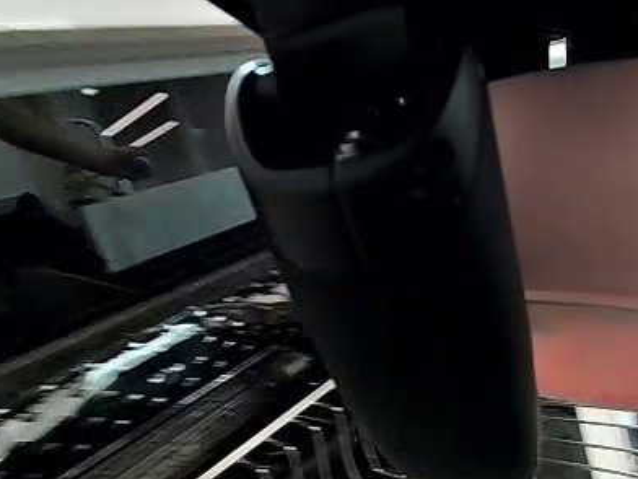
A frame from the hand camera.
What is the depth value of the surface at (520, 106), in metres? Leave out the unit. 0.075
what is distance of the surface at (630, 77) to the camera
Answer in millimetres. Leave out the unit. 68
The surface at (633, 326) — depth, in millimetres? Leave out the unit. 127
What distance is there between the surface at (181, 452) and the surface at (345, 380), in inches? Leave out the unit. 13.4
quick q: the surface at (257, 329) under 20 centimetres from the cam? no
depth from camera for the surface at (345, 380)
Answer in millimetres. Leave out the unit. 70
